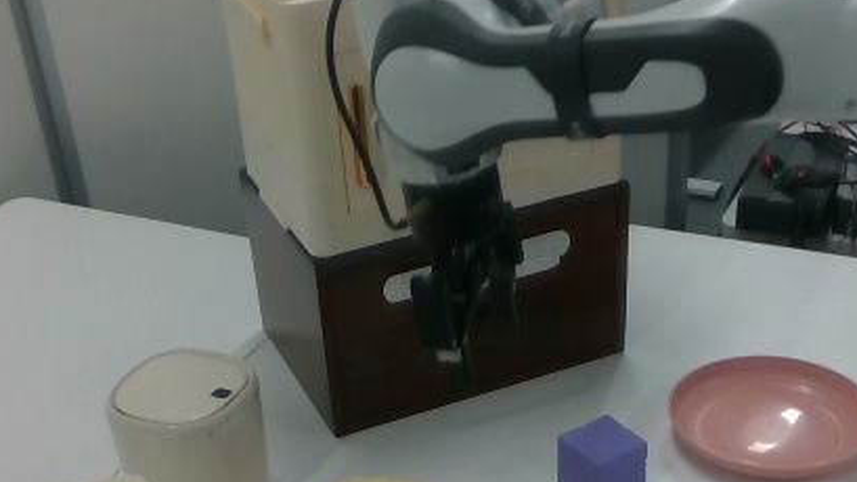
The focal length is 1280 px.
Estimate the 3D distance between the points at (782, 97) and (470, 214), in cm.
30.0
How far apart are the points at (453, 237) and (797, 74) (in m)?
0.33
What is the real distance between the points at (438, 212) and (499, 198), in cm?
5.0
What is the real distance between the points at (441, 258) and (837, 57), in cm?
36.6
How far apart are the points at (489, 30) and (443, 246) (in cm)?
23.5
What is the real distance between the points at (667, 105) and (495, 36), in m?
0.11
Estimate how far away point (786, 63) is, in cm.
68.0
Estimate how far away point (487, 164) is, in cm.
96.3
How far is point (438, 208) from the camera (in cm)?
94.8
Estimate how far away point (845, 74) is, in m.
0.68
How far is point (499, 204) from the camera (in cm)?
96.3
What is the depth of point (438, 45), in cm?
76.0
